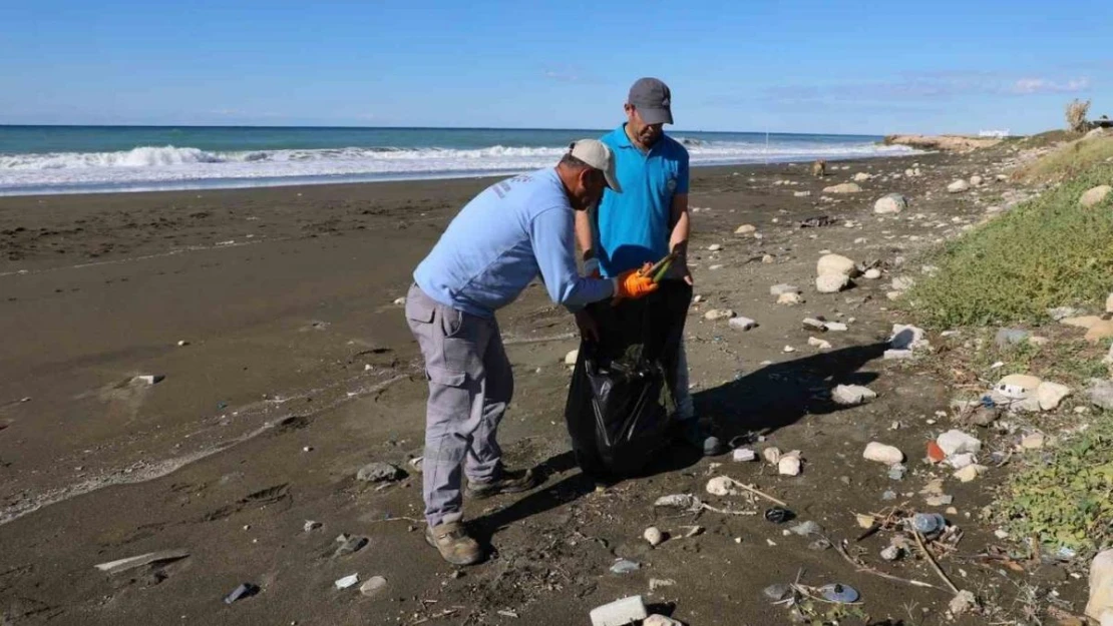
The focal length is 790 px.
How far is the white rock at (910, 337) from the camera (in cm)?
533.2
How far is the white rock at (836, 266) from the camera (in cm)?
724.8
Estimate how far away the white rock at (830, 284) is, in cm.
693.8
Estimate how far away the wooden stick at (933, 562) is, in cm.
302.8
